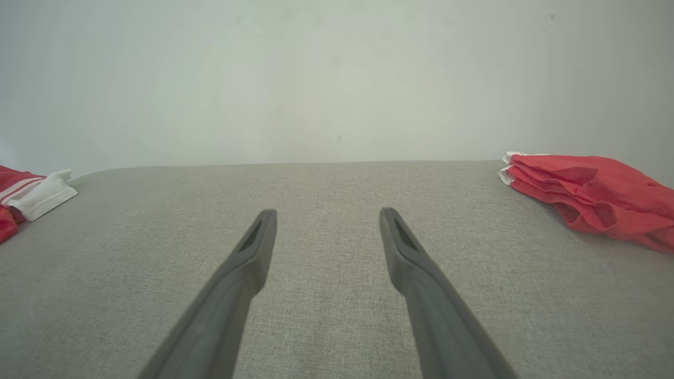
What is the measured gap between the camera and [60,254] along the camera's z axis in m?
0.28

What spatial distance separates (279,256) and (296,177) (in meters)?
0.18

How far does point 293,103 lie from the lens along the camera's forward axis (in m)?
0.57

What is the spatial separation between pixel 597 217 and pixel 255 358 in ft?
1.00

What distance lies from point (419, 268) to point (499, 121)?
1.835 ft

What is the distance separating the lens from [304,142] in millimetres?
606

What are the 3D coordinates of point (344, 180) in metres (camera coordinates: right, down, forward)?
(0.007, -0.041, 0.368)

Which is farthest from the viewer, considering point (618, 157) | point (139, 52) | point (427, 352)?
point (139, 52)

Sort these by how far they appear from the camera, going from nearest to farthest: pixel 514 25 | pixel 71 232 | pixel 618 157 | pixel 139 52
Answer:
1. pixel 71 232
2. pixel 514 25
3. pixel 618 157
4. pixel 139 52

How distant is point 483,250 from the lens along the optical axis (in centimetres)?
23.3

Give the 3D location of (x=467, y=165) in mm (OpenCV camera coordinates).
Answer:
(201, -69, 400)

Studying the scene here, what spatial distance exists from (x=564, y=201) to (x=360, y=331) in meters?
0.23

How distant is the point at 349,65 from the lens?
1.674ft

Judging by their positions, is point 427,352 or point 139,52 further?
point 139,52

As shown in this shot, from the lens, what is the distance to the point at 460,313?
0.07m

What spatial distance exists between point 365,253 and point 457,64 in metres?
0.44

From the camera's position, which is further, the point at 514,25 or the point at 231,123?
the point at 231,123

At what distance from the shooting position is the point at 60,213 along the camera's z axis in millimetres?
358

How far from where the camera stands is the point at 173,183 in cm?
40.9

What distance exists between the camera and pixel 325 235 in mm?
263

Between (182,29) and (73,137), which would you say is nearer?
(182,29)

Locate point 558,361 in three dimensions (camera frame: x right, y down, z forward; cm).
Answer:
(13.7, 9.5, 15.4)

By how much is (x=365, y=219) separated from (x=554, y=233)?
183 mm
